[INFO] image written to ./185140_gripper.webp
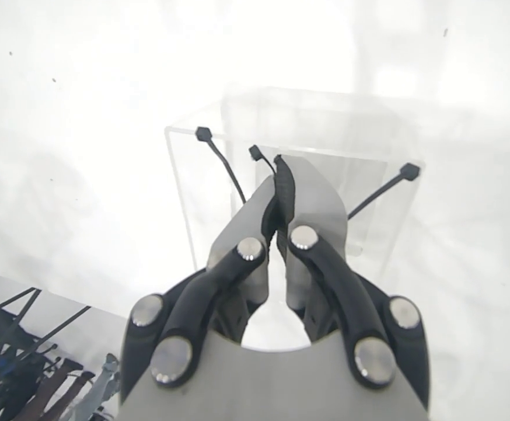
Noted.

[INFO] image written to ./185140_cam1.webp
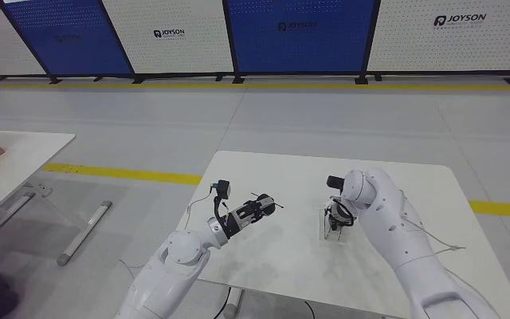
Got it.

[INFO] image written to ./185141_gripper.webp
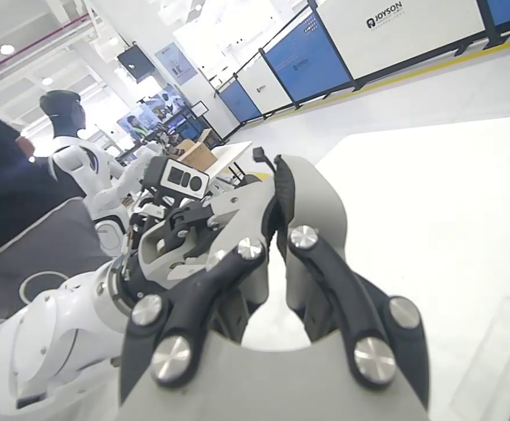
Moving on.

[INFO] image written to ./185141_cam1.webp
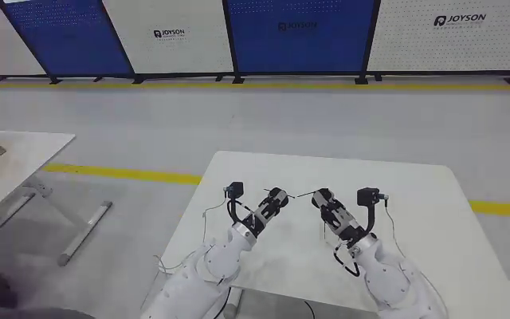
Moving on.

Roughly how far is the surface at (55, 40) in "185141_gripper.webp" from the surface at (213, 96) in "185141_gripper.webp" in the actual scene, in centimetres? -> Between the surface at (55, 40) in "185141_gripper.webp" and the surface at (213, 96) in "185141_gripper.webp", the distance is 331.7 cm.
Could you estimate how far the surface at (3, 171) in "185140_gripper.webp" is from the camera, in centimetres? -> The z-distance from the camera to the surface at (3, 171) in "185140_gripper.webp" is 24.0 cm.
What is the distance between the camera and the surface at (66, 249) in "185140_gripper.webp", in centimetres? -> Measured from the camera, the surface at (66, 249) in "185140_gripper.webp" is 29.1 cm away.
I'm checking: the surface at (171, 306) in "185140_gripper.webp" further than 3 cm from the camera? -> Yes.
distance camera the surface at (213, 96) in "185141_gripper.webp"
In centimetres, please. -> The estimated depth of the surface at (213, 96) in "185141_gripper.webp" from the camera is 463.9 cm.
